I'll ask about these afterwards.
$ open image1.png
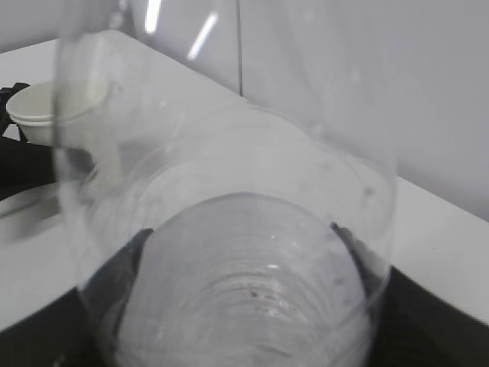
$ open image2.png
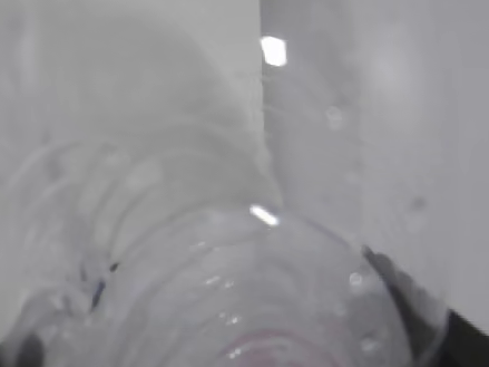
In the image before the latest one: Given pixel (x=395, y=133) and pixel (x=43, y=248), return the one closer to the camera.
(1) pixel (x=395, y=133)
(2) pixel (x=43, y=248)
2
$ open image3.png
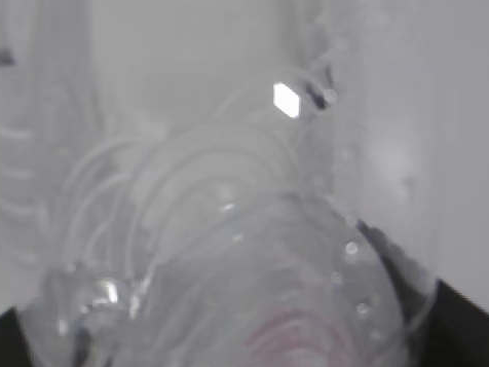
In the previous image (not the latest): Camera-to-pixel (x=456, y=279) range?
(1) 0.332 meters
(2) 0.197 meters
1
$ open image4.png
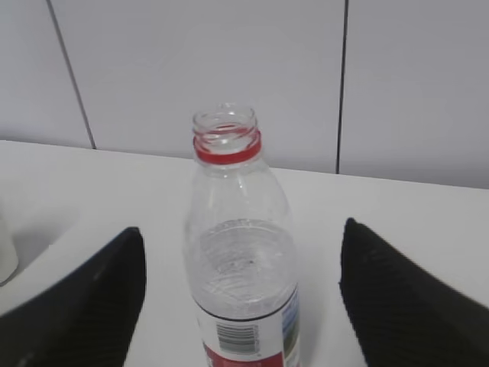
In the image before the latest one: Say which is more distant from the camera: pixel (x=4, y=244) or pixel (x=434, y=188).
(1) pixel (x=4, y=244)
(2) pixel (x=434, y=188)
2
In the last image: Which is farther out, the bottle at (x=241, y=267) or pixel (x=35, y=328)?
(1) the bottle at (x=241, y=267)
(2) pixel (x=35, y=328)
1
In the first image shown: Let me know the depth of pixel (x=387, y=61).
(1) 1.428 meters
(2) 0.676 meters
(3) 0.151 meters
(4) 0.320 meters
4
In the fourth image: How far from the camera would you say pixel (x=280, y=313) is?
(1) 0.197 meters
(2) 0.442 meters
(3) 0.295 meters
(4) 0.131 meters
1
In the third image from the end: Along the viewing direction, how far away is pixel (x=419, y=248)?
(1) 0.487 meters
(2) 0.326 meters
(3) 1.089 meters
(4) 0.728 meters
2
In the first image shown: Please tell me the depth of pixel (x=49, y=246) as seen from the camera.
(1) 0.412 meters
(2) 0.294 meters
2
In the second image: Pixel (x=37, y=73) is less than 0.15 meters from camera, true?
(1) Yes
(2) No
2
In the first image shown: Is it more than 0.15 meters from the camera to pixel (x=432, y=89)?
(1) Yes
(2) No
1
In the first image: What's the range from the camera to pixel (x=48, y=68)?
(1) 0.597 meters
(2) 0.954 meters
1
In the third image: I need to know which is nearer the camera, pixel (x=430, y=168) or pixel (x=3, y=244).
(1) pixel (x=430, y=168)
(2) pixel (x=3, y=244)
2
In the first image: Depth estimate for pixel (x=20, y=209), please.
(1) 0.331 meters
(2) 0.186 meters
1
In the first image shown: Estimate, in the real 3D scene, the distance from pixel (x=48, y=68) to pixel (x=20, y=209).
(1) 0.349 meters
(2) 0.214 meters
1
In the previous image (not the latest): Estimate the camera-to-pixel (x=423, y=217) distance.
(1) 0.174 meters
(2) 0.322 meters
2
